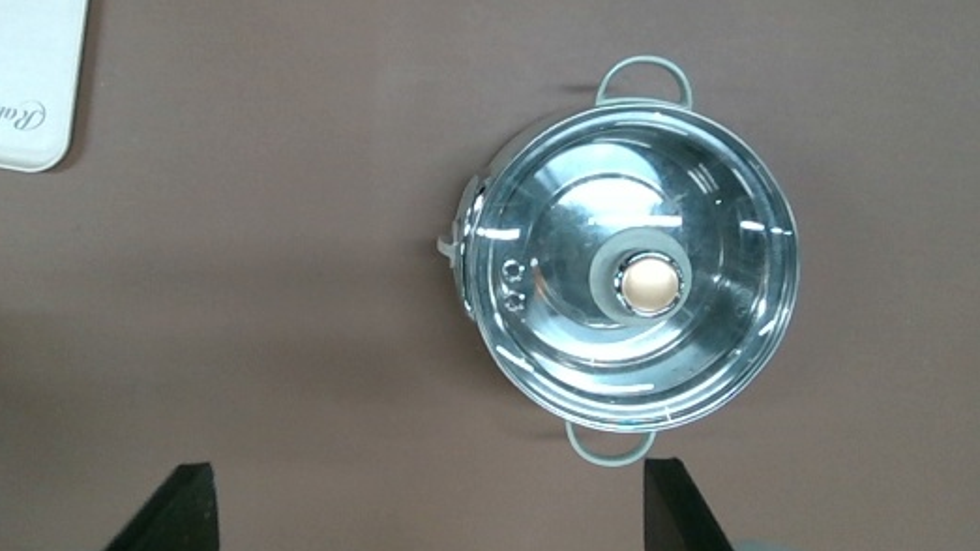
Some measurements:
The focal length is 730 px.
- For a 20 cm opening, is the pot near 621,248 narrow enough?
- Nope.
- How much distance separates the camera from the pot near 621,248?
- 49.0 cm.
